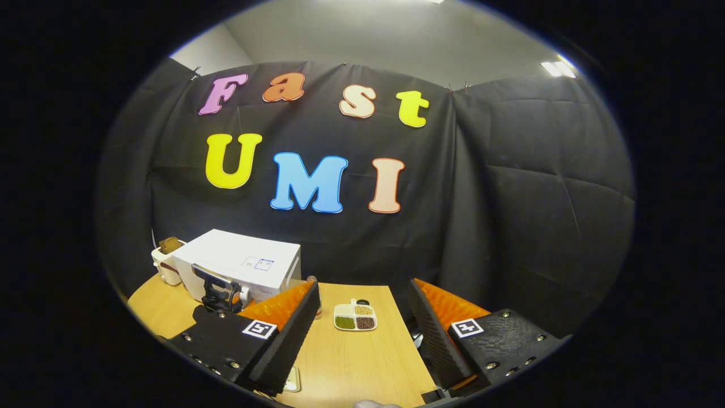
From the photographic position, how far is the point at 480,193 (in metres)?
0.72

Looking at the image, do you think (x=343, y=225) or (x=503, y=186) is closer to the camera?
(x=503, y=186)

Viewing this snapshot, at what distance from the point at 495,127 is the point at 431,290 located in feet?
3.01

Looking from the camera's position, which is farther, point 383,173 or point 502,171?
point 383,173

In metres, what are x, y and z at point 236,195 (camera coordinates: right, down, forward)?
(-0.616, -0.070, 0.721)

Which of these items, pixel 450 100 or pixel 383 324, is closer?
pixel 383 324

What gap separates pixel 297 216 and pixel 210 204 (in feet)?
1.63

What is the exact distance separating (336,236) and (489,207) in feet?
2.39

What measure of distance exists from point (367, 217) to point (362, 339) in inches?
23.98

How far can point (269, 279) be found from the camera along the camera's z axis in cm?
38.7

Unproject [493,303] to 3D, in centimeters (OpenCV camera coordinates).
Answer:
(58.1, 48.4, 54.6)

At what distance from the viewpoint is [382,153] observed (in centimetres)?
84.6

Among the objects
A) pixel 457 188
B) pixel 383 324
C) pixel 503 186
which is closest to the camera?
pixel 383 324

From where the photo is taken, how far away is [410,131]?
0.86 metres

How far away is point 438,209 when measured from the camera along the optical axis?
929 mm

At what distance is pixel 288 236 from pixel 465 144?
1.05 metres

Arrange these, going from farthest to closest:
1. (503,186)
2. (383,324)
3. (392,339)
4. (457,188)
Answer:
(457,188) > (503,186) > (383,324) > (392,339)

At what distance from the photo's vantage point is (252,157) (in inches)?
28.11

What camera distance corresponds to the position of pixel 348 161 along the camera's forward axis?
0.82 metres

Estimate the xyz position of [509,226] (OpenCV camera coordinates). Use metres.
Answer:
(0.599, 0.085, 0.566)

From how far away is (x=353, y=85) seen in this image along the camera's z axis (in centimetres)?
75.9

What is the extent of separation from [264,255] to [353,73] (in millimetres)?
1082

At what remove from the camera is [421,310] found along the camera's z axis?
104mm
